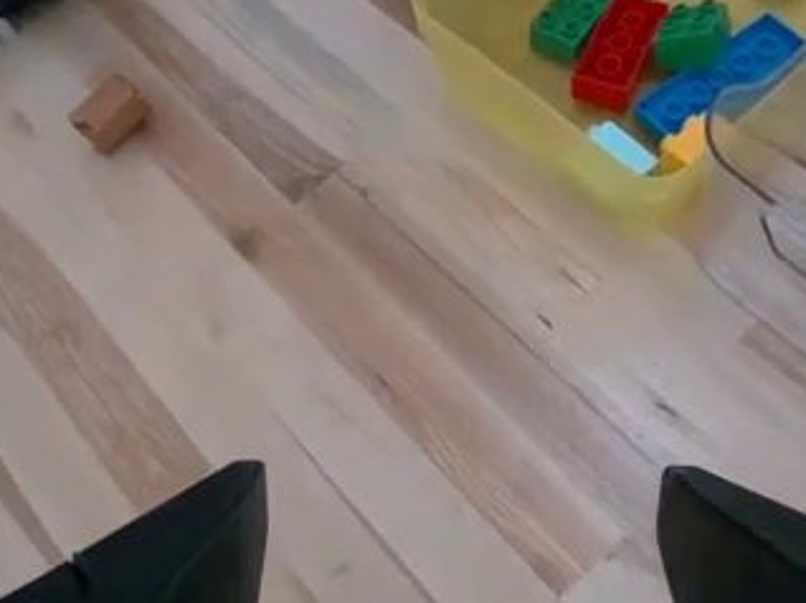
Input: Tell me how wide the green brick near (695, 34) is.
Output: 3.6 centimeters
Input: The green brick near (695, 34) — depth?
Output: 44.8 centimeters
